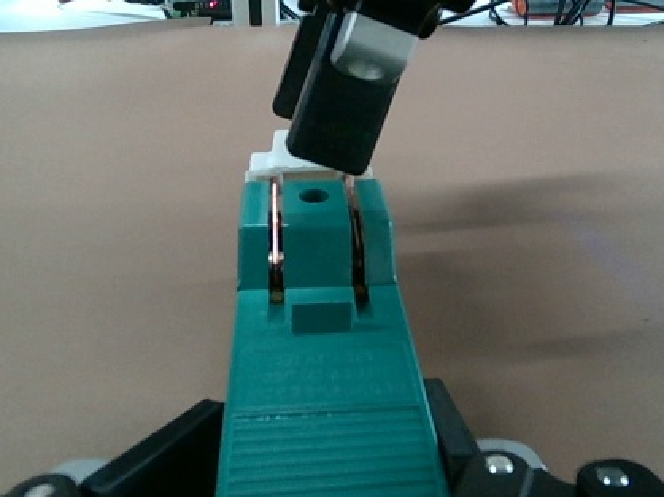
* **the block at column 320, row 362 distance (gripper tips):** 0.040 metres.
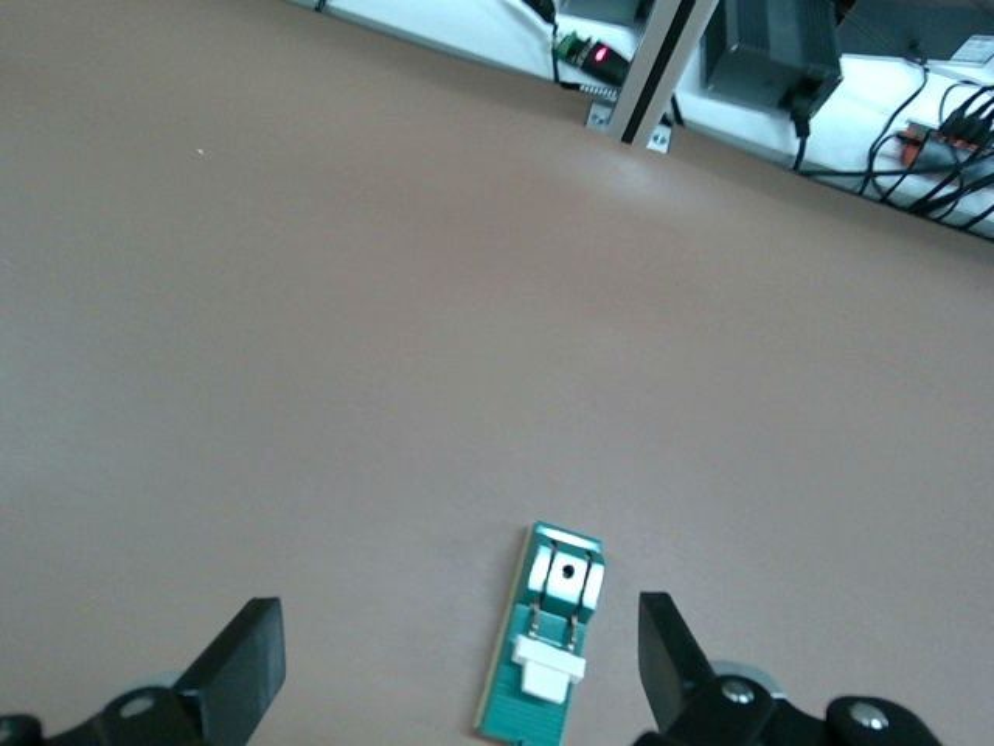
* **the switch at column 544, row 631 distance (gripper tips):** 0.190 metres.
